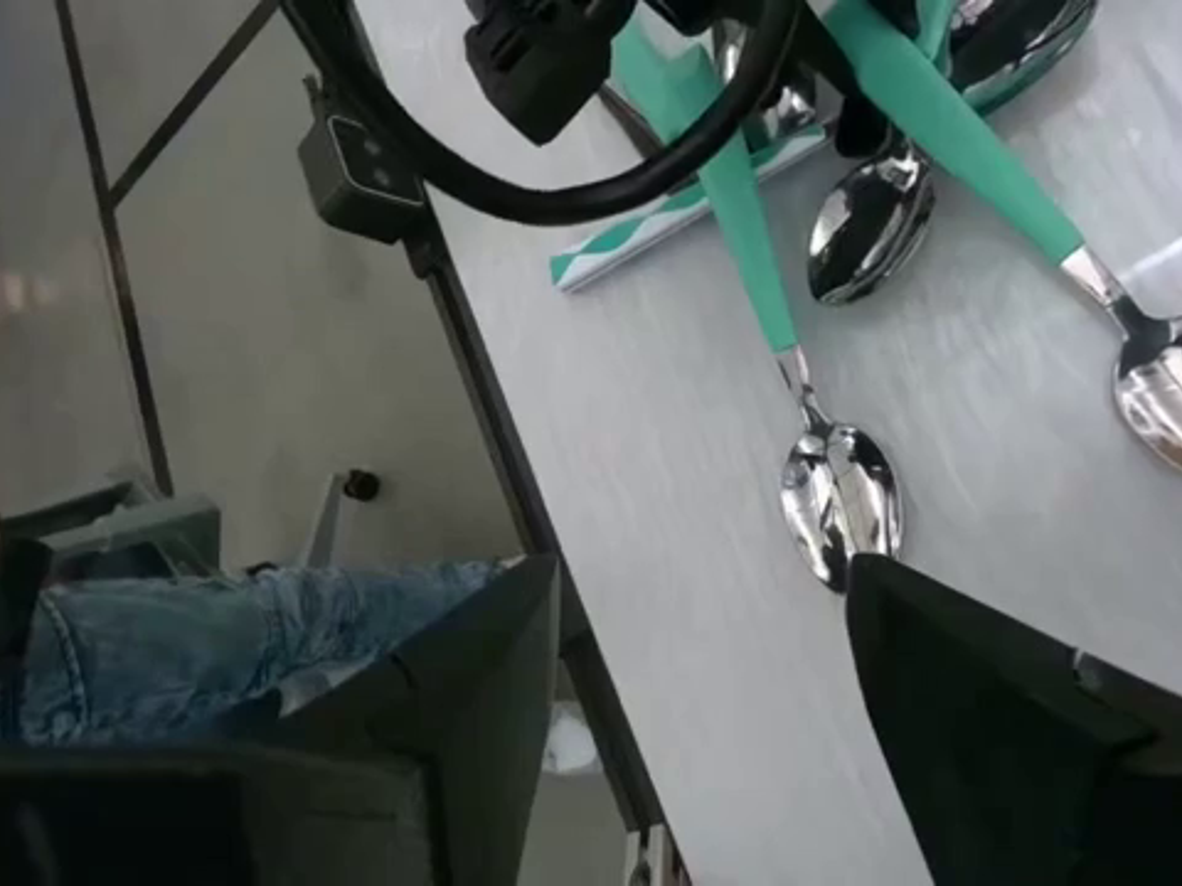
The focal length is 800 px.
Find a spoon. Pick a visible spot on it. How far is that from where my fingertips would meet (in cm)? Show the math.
Where the fingertips would meet: pixel (699, 583), depth ~ 10.9 cm
Spoon: pixel (870, 232), depth ~ 25.4 cm
Ahead = object depth - fingertip depth = 25.4 - 10.9 = 14.5 cm
Right of the fingertips ~ 6.9 cm
Down from the fingertips ~ -8.7 cm
Straight-line distance = sqrt(ahead**2 + right**2 + down**2) = sqrt(14.5**2 + 6.9**2 + (-8.7)**2) = 18.3 cm
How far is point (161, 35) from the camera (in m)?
2.150
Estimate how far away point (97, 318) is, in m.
2.275
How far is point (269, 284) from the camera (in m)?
1.822
